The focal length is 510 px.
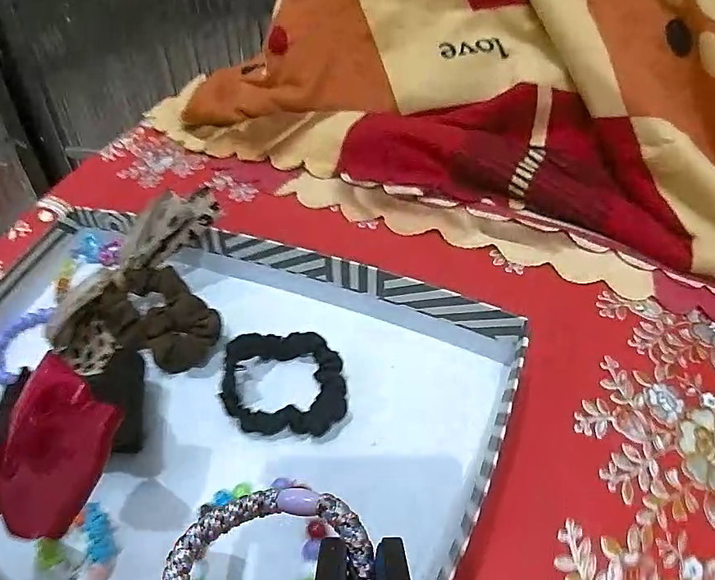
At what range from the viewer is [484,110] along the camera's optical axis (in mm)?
397

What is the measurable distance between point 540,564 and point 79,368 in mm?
273

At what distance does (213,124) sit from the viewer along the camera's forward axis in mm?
474

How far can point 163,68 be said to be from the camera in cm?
78.8

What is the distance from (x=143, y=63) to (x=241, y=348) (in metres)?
0.781

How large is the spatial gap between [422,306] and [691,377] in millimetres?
174

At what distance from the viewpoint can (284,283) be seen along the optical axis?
0.299 meters

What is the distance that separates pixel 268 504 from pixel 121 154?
1.462 ft

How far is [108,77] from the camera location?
2.777ft

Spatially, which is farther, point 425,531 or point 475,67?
point 475,67

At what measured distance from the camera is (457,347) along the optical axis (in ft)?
0.880

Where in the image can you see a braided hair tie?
(214, 550)

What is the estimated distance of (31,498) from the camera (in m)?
0.118

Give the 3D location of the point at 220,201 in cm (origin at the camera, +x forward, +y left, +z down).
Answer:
(39.0, 10.6, -7.4)

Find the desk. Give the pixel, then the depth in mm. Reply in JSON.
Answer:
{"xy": [714, 419], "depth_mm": 237}

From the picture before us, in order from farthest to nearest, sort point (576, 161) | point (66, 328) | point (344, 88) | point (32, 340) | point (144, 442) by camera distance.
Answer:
point (344, 88) > point (576, 161) > point (32, 340) > point (66, 328) > point (144, 442)

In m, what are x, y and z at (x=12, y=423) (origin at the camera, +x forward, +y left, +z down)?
(0.141, 0.119, 0.038)

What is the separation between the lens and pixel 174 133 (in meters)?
0.484

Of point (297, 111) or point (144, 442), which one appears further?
point (297, 111)
